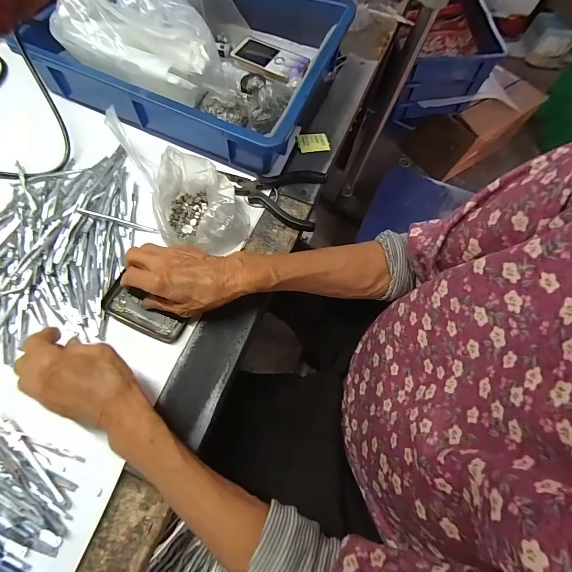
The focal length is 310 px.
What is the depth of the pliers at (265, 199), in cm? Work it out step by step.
Edges: (224, 174), (326, 174)
Real size across the view ≈ 13.3 cm
Size in pixels = 326 - 224 = 102 px
Depth = focal length * real size / size in pixels = 310 * 13.3 / 102 = 40.4 cm
